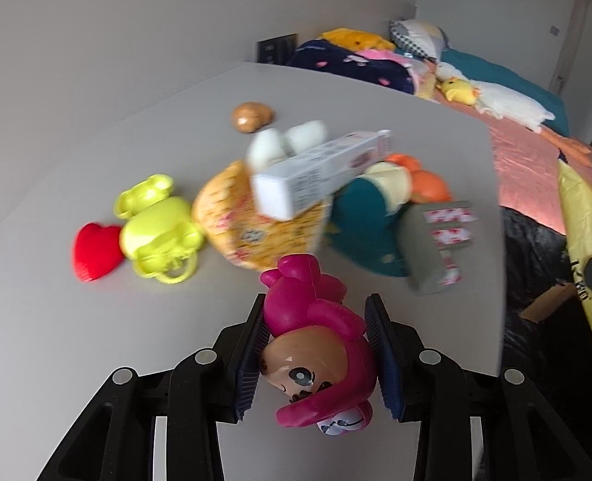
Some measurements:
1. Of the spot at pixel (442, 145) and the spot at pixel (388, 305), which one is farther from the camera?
spot at pixel (442, 145)
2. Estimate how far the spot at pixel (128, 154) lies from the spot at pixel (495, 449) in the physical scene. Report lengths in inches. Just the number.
14.5
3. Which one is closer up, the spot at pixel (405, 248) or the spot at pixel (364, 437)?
spot at pixel (364, 437)
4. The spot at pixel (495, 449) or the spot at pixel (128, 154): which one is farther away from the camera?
spot at pixel (128, 154)
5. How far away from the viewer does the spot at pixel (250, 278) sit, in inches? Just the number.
7.0
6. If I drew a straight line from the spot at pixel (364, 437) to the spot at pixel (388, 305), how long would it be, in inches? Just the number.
3.2
